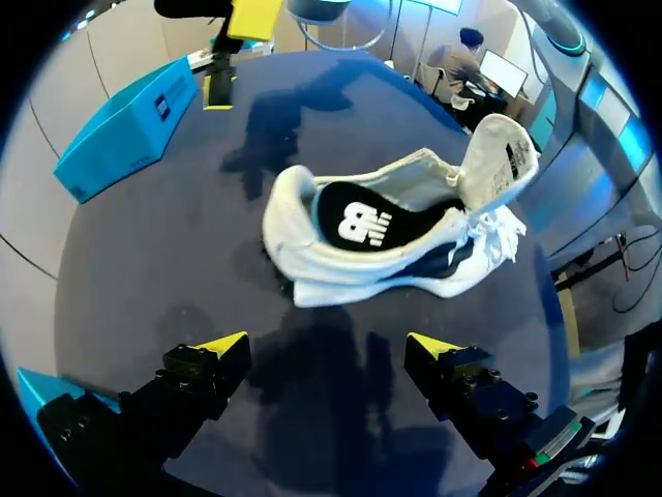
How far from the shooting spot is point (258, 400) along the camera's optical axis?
0.16 m

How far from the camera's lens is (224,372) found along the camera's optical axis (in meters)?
0.07

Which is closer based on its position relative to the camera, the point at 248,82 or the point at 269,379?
the point at 269,379

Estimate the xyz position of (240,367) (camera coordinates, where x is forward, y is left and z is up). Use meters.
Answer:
(0.086, 0.041, -0.053)

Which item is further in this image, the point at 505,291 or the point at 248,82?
the point at 248,82

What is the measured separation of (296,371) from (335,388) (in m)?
0.04

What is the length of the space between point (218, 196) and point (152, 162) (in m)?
0.22

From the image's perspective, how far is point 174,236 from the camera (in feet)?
0.75

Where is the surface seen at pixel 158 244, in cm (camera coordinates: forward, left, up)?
(22.3, 22.3, 1.1)

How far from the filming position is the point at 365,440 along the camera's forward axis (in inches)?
5.91

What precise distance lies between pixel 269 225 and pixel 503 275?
292 mm

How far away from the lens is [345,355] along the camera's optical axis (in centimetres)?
18.7

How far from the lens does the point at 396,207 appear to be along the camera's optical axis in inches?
7.06

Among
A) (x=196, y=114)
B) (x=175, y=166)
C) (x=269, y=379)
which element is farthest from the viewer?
(x=196, y=114)

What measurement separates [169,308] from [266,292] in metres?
0.12

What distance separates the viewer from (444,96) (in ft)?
4.41

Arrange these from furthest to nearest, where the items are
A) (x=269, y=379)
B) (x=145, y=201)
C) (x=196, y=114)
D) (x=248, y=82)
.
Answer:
(x=248, y=82) → (x=196, y=114) → (x=145, y=201) → (x=269, y=379)

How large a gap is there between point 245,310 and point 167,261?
0.413 ft

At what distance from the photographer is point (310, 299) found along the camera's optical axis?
0.632ft

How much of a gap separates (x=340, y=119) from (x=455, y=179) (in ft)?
0.90

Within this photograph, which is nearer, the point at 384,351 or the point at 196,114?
the point at 384,351

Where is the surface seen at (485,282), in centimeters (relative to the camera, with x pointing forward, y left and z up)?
(22.2, -19.6, -3.6)

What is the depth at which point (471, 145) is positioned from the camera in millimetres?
130
